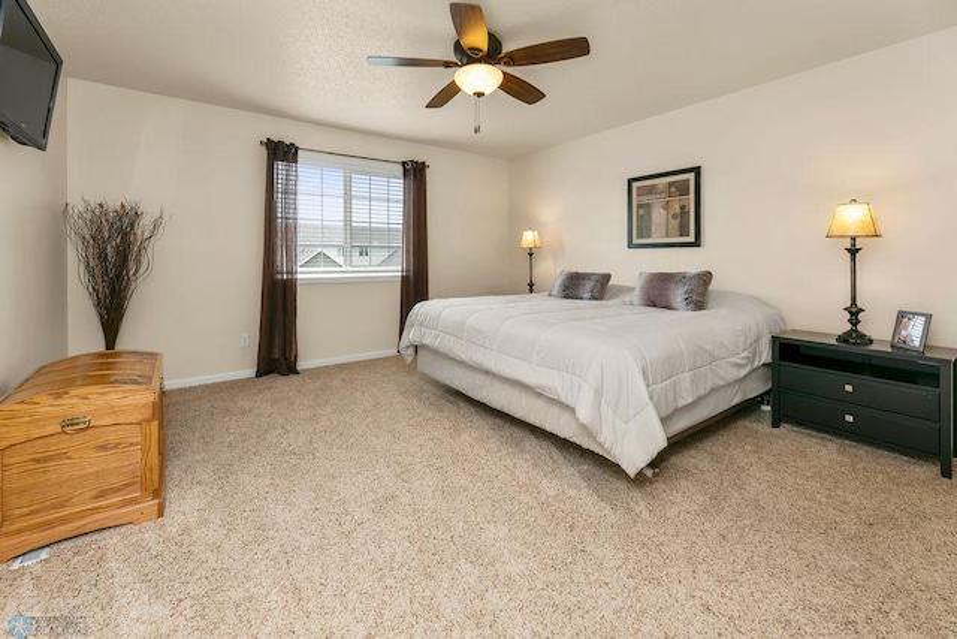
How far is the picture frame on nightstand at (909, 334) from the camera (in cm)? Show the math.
Edges: (915, 311), (906, 350)
Physical size ~ 22.6 cm
Size in the image = sqrt((915 - 906)**2 + (350 - 311)**2) = 40 px
Focal length ~ 430 px
Distance = focal length * physical size / size in the image = 430 * 22.6 / 40 = 242.9 cm
